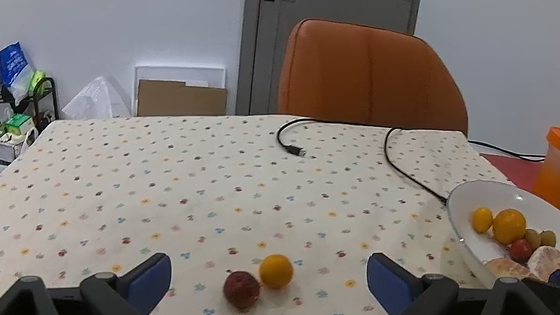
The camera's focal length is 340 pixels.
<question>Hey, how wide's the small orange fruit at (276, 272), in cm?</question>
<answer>It measures about 2.4 centimeters.</answer>
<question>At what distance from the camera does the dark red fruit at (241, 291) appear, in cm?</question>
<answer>Roughly 21.3 centimeters from the viewpoint.</answer>
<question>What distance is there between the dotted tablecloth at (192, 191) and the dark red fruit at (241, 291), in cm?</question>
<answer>Roughly 14.4 centimeters in a straight line.</answer>
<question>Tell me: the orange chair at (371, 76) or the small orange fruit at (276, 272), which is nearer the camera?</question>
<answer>The small orange fruit sits closer.</answer>
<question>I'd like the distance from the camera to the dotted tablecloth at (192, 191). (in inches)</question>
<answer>Roughly 13.0 inches from the viewpoint.</answer>
